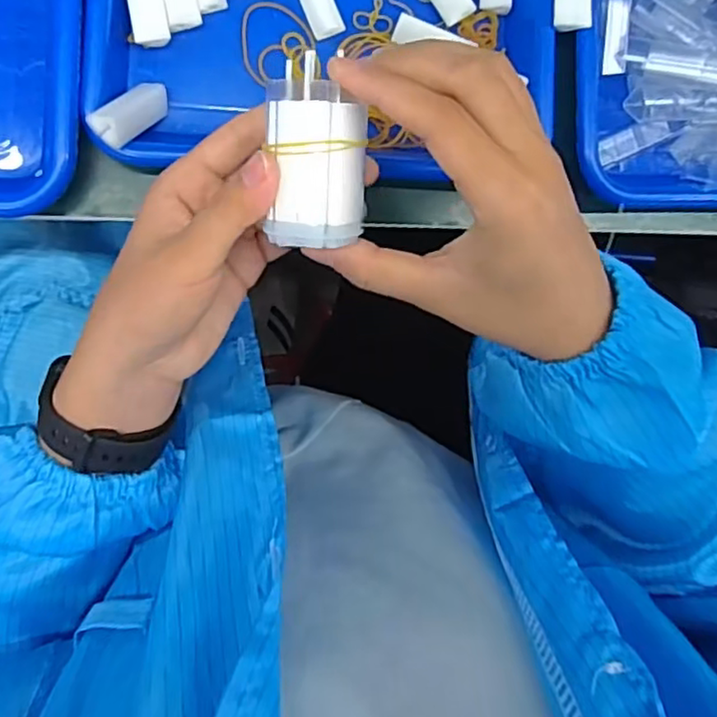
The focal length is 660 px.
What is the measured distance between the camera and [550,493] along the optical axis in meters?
0.411

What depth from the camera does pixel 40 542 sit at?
0.286 meters

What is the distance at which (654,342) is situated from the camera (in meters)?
0.275

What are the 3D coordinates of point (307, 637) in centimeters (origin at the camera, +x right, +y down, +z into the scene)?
(-2.1, 10.0, 27.8)

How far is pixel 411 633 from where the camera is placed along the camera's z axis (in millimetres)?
282

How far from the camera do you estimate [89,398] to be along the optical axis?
0.280 metres

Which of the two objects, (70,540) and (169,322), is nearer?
(169,322)

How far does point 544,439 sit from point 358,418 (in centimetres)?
15.4

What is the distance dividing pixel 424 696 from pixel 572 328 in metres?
0.140

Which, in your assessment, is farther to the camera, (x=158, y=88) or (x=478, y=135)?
(x=158, y=88)

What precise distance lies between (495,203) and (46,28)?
9.92 inches

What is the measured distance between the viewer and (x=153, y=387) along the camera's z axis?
0.938 feet

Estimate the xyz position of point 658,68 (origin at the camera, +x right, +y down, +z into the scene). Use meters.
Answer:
(0.178, -0.174, 0.377)

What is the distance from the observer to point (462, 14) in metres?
0.337

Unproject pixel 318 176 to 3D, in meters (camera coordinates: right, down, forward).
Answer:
(-0.015, -0.069, 0.234)

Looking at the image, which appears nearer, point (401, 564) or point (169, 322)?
point (169, 322)

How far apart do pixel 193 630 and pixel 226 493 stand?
0.191 feet

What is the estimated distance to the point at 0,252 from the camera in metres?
0.492

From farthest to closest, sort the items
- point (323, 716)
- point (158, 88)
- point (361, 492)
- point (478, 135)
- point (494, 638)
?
point (361, 492) → point (158, 88) → point (494, 638) → point (323, 716) → point (478, 135)

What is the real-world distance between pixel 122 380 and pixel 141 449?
0.139 ft

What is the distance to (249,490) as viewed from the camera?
30.3 cm

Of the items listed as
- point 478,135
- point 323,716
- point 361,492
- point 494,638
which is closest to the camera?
point 478,135

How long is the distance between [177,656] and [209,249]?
139mm
